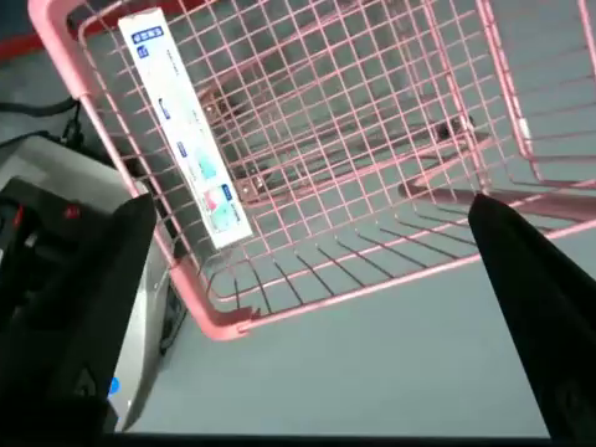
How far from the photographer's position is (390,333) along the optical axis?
1.211 meters

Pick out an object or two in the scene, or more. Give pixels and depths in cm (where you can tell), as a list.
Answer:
- long white toothpaste box (186,130): 39.1 cm
- cart (405,236)

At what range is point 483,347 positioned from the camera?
1.263 meters

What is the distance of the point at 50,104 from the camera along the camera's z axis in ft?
3.325

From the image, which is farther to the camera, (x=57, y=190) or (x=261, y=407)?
(x=261, y=407)

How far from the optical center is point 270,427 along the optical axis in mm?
1256

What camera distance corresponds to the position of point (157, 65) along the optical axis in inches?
15.37

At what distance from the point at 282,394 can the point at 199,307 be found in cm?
98.6

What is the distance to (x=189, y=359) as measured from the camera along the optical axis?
3.818ft

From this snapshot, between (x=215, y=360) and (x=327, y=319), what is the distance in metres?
0.344

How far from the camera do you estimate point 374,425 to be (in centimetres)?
131.0

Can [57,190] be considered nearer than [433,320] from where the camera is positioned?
Yes

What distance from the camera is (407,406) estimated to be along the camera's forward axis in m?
1.301

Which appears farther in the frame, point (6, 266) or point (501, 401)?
point (501, 401)

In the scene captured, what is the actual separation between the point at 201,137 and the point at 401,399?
1.170m

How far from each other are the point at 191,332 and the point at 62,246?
1.440 feet

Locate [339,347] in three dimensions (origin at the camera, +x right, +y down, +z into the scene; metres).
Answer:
(0.116, 0.362, 1.207)

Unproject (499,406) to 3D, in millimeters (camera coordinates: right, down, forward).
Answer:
(638, 585, 1340)
